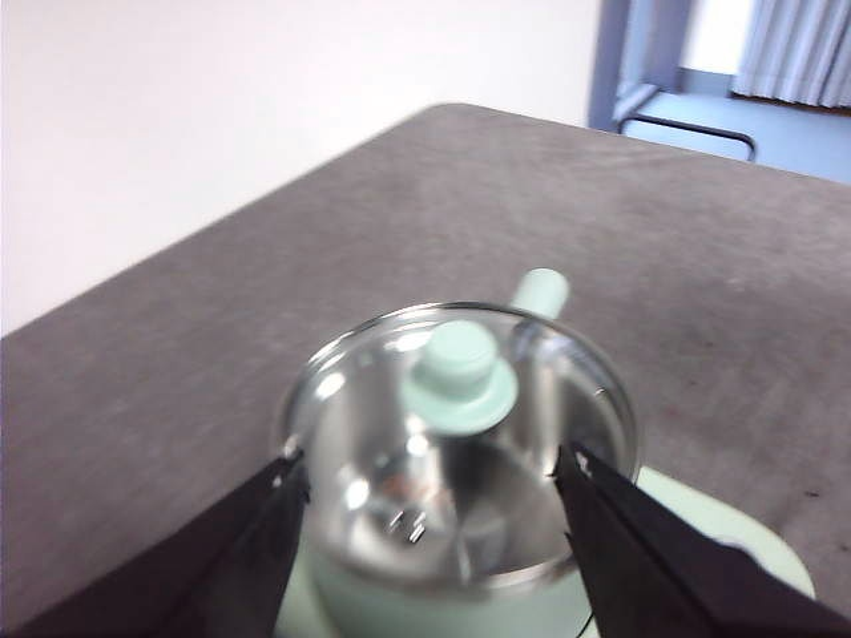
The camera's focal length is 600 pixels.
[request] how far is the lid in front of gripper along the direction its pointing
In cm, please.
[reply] Approximately 11.3 cm.
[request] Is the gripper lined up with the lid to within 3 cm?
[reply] Nope
